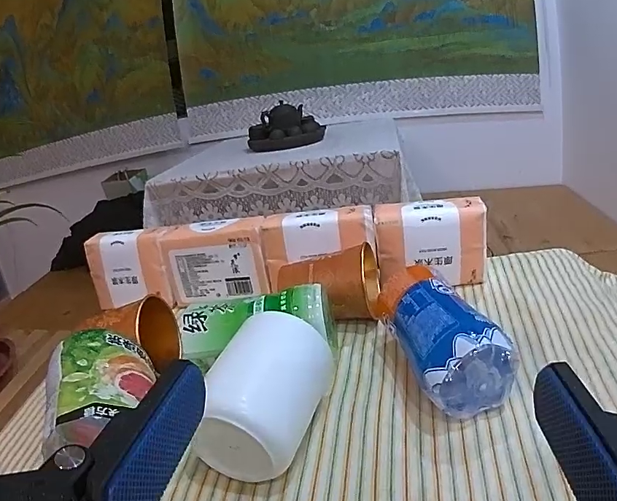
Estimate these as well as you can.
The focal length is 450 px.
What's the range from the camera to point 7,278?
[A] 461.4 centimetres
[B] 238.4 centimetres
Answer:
B
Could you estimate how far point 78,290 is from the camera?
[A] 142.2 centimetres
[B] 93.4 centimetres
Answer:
A
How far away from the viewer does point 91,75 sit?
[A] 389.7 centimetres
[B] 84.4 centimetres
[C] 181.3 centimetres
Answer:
C
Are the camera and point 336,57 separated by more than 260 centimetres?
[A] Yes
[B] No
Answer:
B
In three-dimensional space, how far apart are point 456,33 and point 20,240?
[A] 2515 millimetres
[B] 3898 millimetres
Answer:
A
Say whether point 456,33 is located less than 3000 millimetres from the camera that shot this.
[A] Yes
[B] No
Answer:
A
